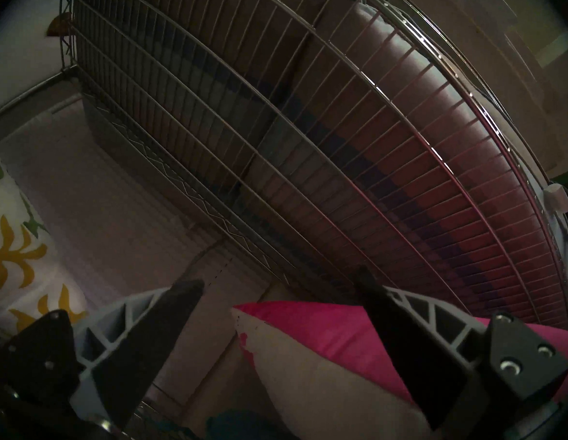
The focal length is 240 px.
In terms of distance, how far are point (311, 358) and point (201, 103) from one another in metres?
0.347

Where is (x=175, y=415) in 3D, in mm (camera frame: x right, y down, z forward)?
(-227, 411, 417)

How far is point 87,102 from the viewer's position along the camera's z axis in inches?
18.51

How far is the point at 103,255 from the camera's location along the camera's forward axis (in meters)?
0.481

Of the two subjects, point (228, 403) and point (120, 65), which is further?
point (228, 403)

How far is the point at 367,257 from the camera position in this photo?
0.360m

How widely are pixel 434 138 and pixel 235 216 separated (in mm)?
371

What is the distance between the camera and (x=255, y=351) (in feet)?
0.858

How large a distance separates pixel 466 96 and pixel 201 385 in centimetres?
63.5

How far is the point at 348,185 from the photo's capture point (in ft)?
0.967

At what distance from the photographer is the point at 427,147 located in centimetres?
21.2

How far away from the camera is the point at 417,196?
10.00 inches

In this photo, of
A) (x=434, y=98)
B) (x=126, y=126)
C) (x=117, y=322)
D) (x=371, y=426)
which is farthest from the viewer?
(x=126, y=126)

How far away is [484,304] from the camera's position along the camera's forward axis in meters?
0.292

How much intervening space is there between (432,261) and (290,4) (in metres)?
0.336

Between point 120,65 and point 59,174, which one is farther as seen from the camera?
point 59,174

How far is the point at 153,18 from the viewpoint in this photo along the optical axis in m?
0.261

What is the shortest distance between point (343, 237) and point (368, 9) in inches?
11.04

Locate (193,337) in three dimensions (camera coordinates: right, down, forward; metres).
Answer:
(-0.205, 0.267, 0.504)

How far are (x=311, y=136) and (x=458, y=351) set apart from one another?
256mm

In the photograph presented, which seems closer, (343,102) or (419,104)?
(419,104)

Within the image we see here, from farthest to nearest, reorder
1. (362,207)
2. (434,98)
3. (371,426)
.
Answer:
(362,207) > (434,98) > (371,426)

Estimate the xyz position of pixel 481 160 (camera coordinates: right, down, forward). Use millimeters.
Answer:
(181, -55, 193)
